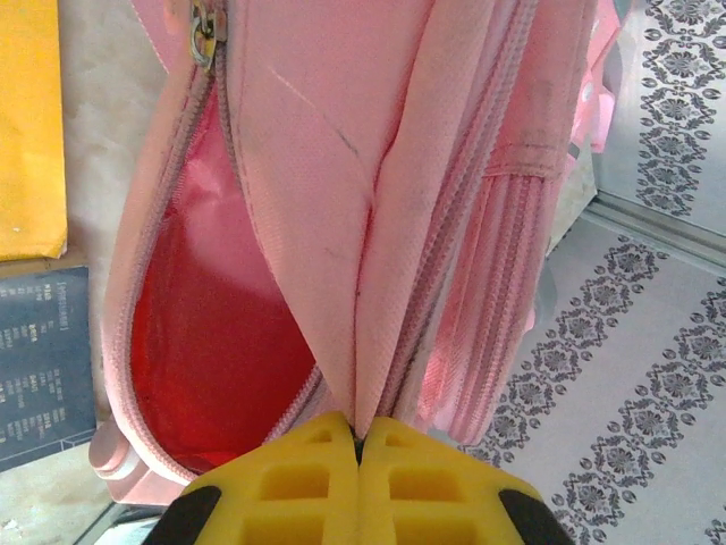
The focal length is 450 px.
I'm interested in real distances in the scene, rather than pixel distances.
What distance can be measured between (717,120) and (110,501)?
63.3 centimetres

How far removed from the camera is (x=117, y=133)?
0.672ft

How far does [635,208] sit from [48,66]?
0.710 metres

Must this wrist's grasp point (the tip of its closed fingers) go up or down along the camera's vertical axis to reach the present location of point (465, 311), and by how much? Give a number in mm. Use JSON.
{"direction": "up", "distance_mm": 25}

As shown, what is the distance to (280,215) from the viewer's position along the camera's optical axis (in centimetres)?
9.3

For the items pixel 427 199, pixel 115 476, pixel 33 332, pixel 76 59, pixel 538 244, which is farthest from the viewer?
pixel 115 476

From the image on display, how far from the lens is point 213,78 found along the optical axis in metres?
0.094

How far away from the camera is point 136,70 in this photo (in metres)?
0.197

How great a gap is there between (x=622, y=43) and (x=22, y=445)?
0.580 metres

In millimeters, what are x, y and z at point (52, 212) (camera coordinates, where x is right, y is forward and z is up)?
(-132, 192, 28)

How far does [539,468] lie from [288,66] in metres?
0.643

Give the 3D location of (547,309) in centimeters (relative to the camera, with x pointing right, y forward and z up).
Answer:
(29.1, 67.4, -5.0)

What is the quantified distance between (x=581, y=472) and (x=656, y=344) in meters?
0.197

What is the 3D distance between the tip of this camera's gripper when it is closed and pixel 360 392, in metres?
0.015

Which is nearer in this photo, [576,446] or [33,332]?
[33,332]

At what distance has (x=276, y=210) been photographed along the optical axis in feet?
0.305

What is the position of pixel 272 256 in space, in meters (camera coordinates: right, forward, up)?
(-0.017, 0.094, 0.004)

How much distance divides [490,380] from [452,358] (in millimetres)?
11

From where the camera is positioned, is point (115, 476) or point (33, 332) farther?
point (115, 476)

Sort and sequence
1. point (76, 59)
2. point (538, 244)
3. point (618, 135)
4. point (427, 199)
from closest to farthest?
point (427, 199), point (538, 244), point (76, 59), point (618, 135)

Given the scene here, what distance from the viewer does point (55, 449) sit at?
0.257 metres

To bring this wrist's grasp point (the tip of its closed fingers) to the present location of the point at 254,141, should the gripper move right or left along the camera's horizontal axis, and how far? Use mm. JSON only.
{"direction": "left", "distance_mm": 22}

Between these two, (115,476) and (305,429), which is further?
(115,476)

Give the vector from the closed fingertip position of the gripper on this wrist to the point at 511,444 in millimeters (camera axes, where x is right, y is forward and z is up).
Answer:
(217, 528, -201)

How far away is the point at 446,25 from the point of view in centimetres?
7.7

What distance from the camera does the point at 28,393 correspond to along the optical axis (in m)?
0.230

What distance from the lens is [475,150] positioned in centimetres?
8.4
